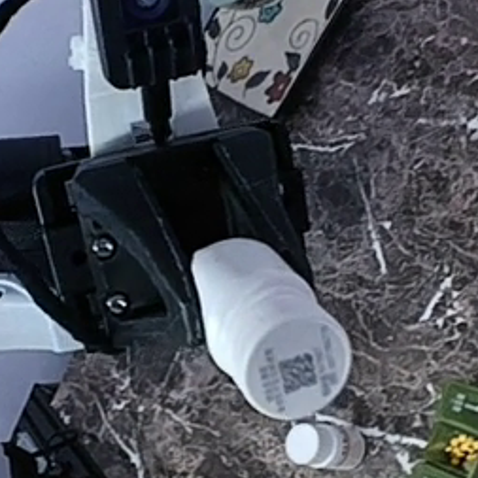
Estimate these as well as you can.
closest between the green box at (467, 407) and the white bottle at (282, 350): white bottle
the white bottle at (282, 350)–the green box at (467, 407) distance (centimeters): 30.9
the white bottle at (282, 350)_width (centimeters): 2.7
